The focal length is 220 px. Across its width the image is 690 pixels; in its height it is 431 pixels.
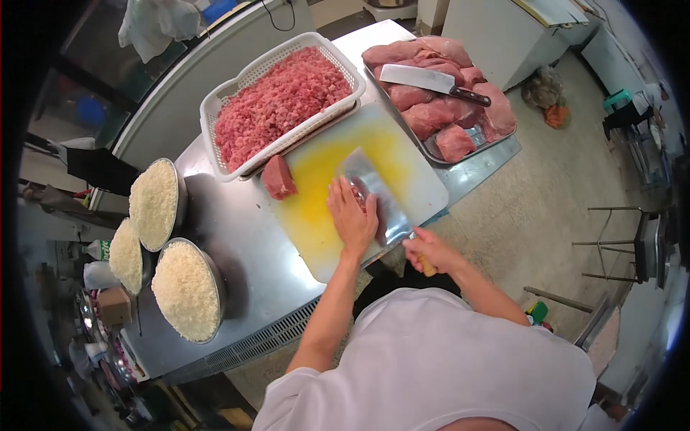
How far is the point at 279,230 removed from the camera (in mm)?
578

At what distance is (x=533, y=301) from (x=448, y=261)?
1311mm

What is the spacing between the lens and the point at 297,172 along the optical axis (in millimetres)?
556

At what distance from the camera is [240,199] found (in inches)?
23.46

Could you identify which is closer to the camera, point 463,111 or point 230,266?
point 463,111

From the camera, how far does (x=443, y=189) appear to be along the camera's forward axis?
52.2cm

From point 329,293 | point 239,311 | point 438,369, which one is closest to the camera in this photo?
point 438,369

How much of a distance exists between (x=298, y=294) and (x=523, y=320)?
21.91 inches

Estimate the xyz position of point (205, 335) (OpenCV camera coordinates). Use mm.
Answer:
(-434, 339, 451)

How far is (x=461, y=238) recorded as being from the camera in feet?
4.477

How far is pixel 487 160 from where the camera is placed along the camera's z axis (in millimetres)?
535

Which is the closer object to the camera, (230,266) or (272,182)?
(272,182)

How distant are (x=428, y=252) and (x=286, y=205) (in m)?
0.368

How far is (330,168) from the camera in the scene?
0.543 metres

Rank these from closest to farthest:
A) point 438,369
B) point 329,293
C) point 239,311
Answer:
point 438,369, point 329,293, point 239,311

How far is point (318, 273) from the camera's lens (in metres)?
0.520

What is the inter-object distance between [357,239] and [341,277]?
8.7 cm

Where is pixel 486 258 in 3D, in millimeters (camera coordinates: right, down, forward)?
(895, 292, 1337)

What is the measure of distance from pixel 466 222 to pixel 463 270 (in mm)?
1125

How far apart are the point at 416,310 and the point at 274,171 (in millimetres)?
435

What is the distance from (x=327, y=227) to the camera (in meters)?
0.527

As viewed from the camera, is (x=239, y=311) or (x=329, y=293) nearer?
(x=329, y=293)

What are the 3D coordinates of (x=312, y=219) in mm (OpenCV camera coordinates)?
(-108, 7, 532)
